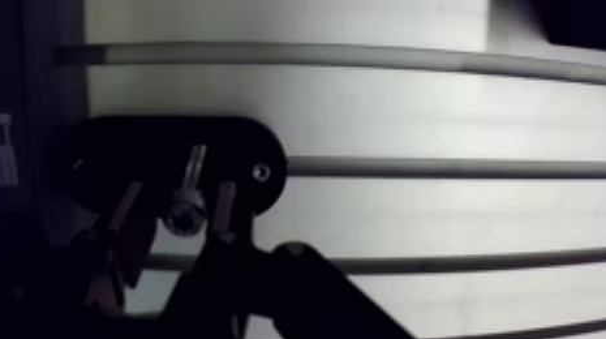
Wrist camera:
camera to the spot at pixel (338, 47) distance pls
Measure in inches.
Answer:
8.6 inches
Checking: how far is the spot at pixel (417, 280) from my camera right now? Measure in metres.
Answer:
0.246 metres
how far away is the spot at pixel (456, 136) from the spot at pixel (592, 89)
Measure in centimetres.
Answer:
8.1 centimetres
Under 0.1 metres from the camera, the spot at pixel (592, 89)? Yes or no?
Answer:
No
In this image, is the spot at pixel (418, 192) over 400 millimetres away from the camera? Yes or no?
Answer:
No
